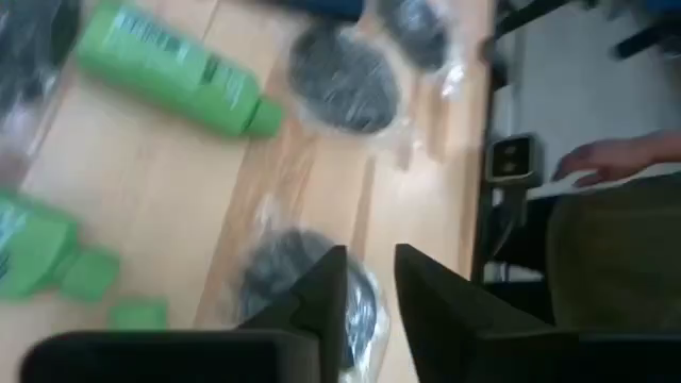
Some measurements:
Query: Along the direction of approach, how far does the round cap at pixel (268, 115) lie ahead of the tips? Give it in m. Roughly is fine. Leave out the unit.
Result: 0.10
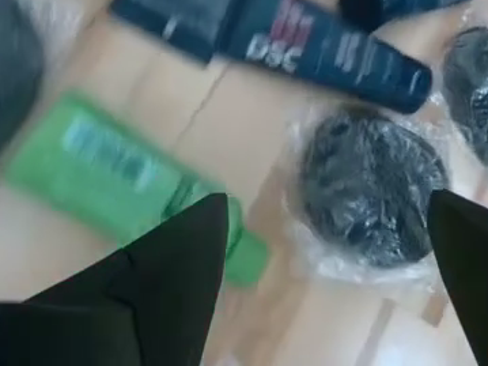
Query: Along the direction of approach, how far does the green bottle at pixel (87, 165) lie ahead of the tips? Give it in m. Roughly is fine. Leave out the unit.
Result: 0.03
